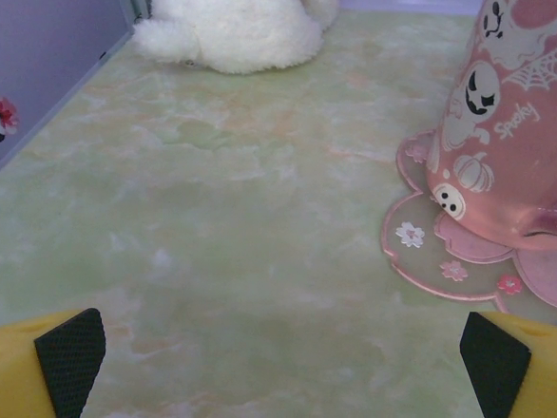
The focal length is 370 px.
Lining my fingers up with the white plush takes a sideways move of 2.9 centimetres left.
For a straight-on approach to the pink cup, shift the end effector 8.9 centimetres right and 0.9 centimetres up.
With respect to the fingers, the pink coaster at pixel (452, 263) is located on the right.
From the look of it, the white plush is 25.7 centimetres from the camera.
